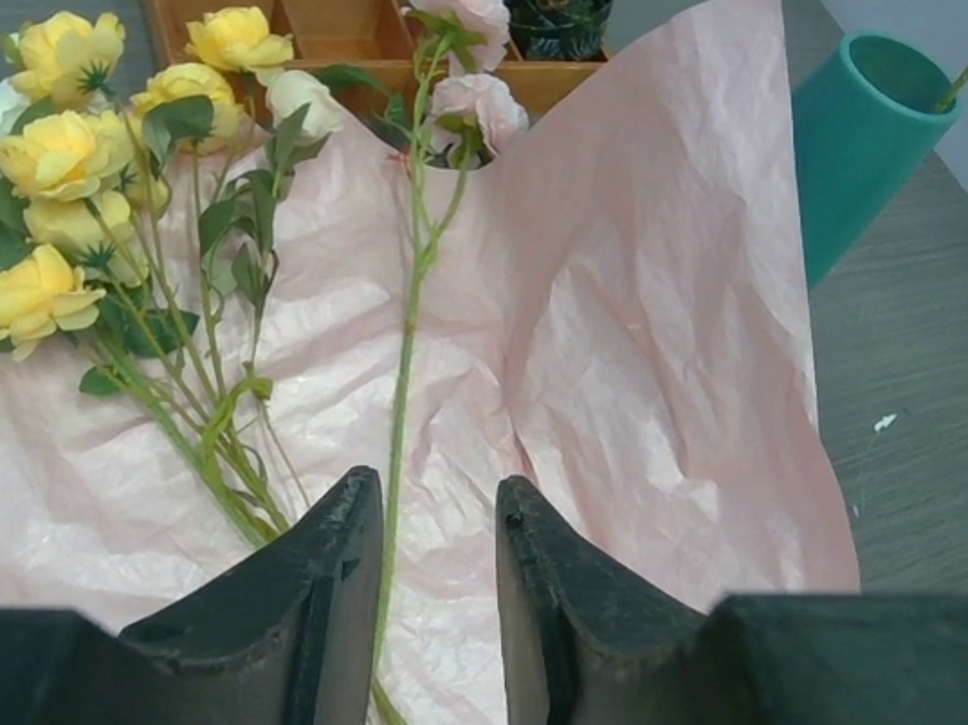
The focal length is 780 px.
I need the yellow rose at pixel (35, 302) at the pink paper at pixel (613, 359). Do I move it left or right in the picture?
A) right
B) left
A
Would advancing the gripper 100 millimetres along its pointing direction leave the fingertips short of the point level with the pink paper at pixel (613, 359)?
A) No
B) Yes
B
